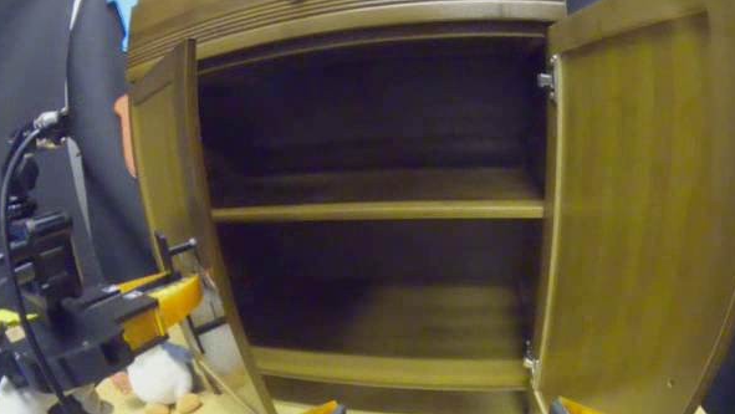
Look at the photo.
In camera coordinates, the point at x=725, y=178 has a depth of 112 mm.
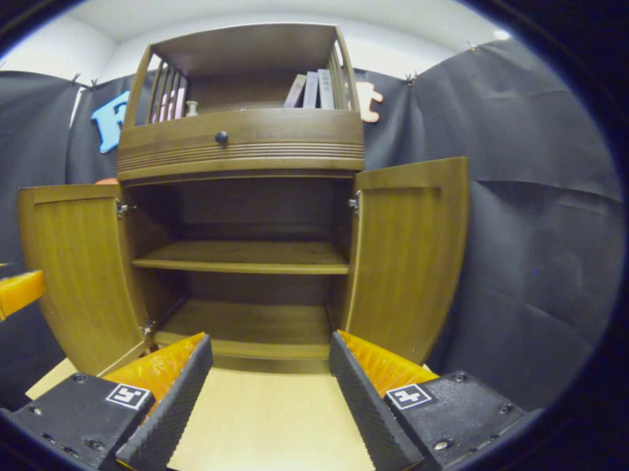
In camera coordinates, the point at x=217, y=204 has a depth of 765 mm.
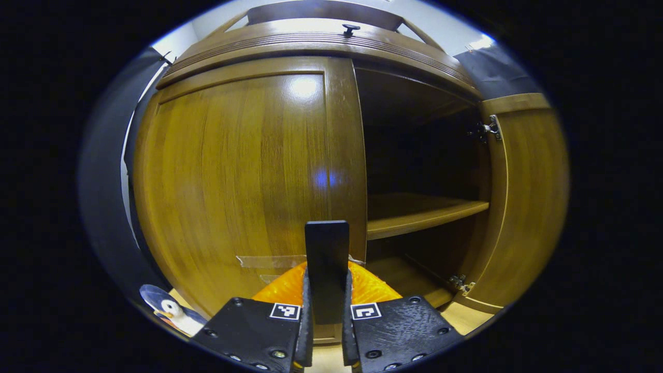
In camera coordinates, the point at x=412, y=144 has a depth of 413 mm.
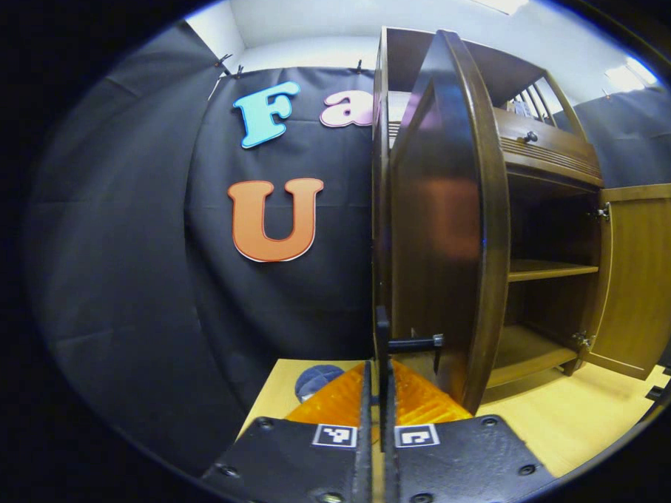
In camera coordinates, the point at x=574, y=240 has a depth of 371 mm.
